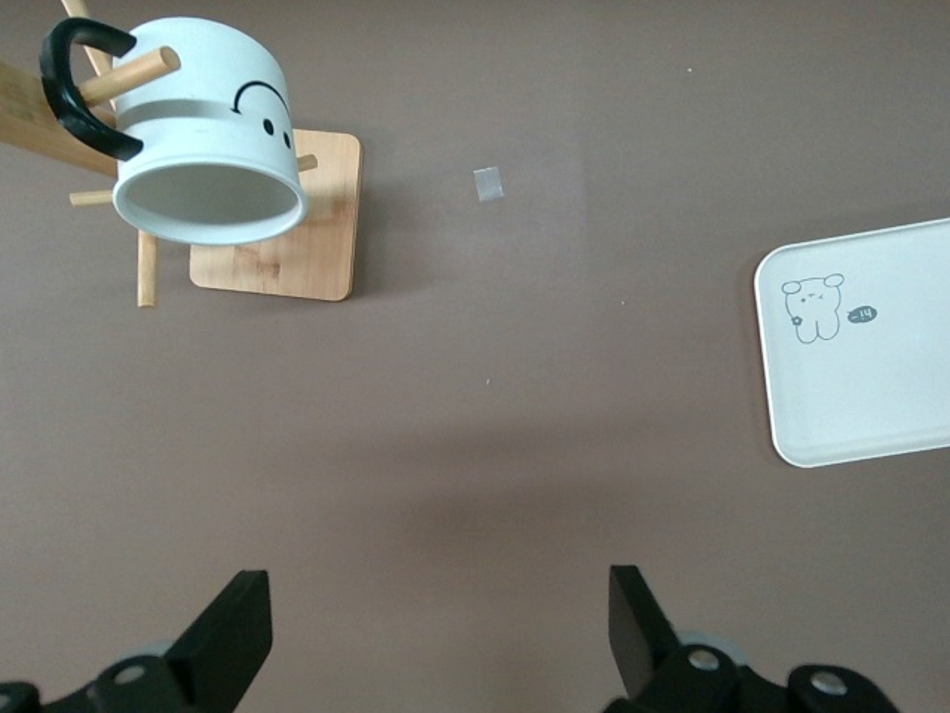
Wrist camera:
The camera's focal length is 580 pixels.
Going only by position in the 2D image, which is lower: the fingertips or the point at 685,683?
The point at 685,683 is lower in the 2D image.
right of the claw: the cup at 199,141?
No
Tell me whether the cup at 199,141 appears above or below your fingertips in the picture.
In the picture, the cup at 199,141 is above the fingertips.
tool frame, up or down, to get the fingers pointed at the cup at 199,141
Shift up.
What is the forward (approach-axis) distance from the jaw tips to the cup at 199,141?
The cup at 199,141: 10.4 centimeters.
